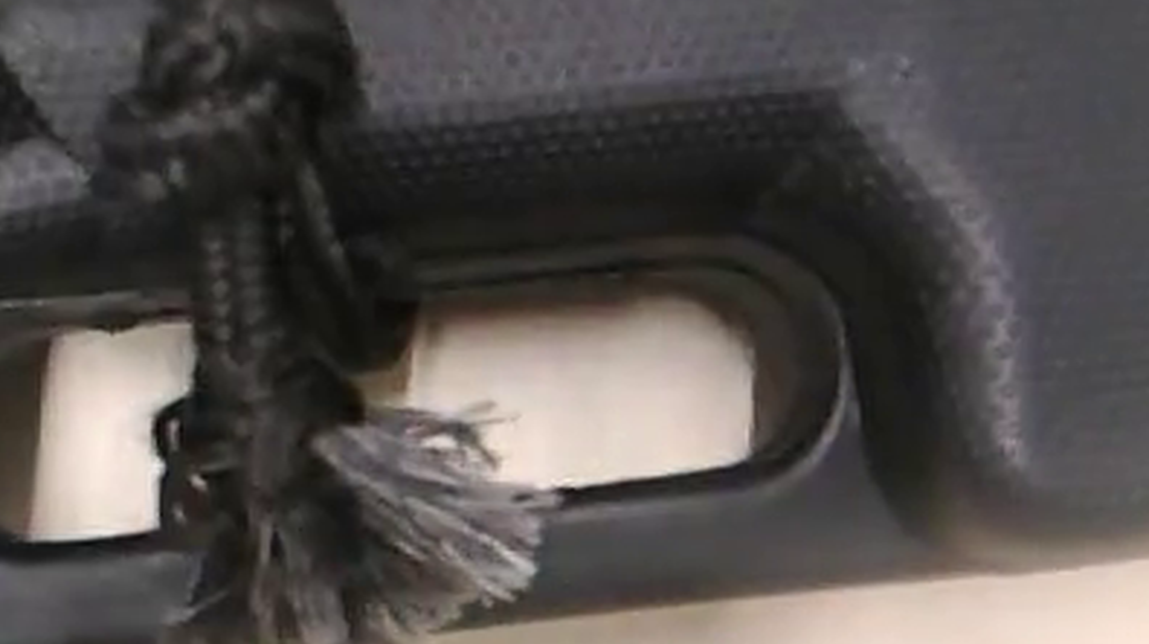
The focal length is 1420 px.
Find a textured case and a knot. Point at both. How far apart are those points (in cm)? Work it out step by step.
Textured case: at (1045, 120), depth ≈ 12.9 cm
Knot: at (239, 73), depth ≈ 11.9 cm
Gap in the image plane ≈ 7.1 cm
Depth gap = 12.9 - 11.9 = 1.0 cm
Distance = √(gap in the image plane² + depth gap²) = √(7.1² + 1.0²) = 7.2 cm
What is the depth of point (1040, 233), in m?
0.128
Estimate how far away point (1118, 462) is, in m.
0.126
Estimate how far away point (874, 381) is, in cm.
13.3
